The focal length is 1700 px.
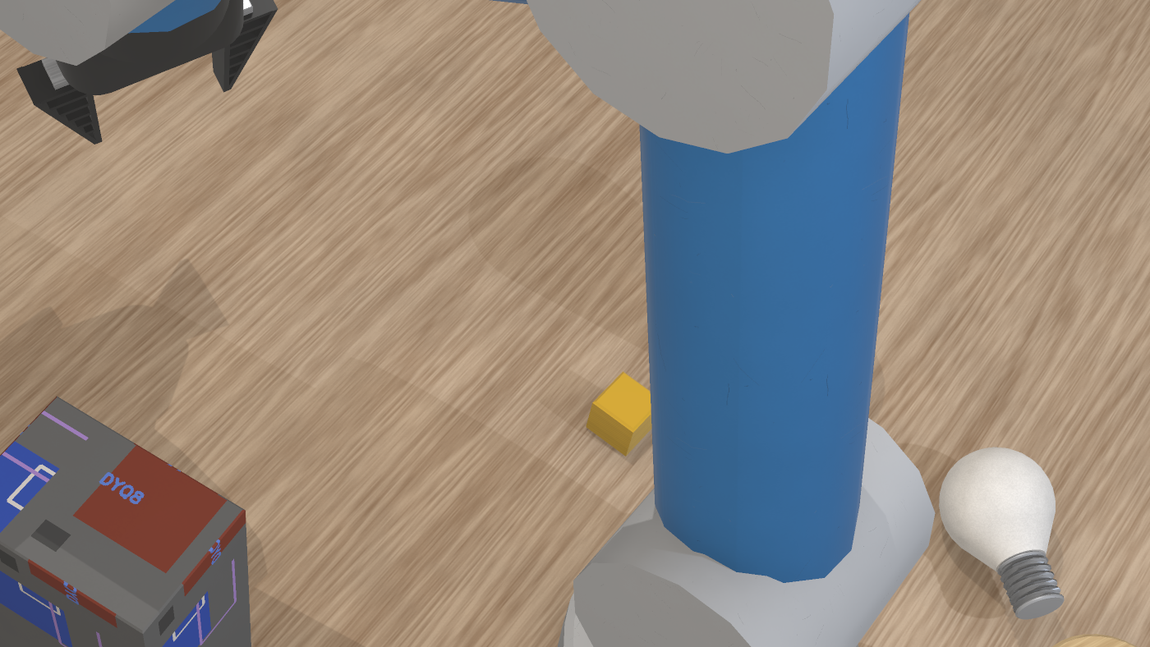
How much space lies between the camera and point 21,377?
34.34 inches

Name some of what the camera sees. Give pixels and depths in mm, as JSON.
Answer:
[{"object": "cube", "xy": [622, 414], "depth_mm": 877}]

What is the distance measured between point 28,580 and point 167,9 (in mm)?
224

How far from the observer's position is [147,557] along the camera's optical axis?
640mm

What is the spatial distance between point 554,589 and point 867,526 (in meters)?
0.202

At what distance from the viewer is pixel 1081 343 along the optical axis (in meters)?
0.981

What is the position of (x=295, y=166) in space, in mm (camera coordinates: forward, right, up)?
(977, -161, 90)

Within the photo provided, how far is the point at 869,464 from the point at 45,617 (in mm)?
339

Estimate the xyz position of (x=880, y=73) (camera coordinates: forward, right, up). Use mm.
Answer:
(505, 91, 74)

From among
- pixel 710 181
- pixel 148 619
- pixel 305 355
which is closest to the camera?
pixel 710 181

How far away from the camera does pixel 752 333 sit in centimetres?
56.8

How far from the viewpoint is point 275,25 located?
1.038 m

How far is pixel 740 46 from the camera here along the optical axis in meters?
0.455

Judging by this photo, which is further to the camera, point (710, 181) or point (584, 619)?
point (584, 619)

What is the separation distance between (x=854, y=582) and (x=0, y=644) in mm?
365

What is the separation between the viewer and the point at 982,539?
0.852 meters

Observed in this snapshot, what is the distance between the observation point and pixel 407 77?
1028 millimetres

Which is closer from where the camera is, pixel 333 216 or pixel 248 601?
pixel 248 601
